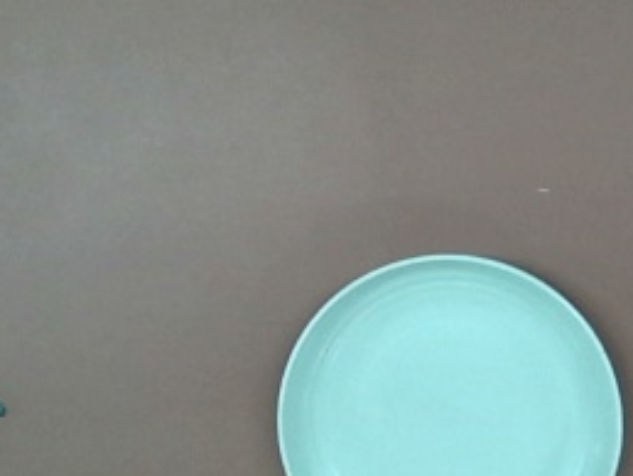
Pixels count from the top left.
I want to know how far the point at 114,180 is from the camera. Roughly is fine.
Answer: 24 inches.
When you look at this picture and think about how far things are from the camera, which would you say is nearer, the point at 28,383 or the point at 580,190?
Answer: It's the point at 580,190.
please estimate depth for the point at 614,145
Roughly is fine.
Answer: 21 inches or so.
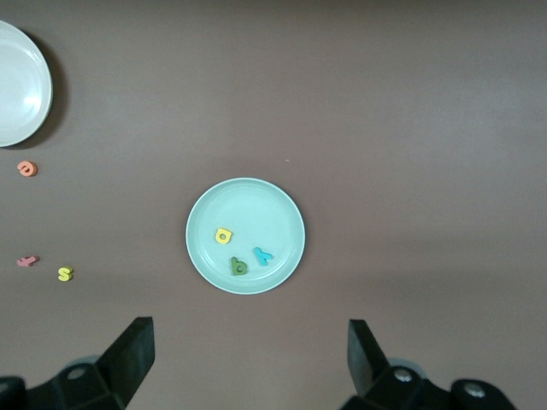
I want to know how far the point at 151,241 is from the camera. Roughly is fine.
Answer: 23 inches.
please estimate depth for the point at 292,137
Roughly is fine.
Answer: 22 inches or so.
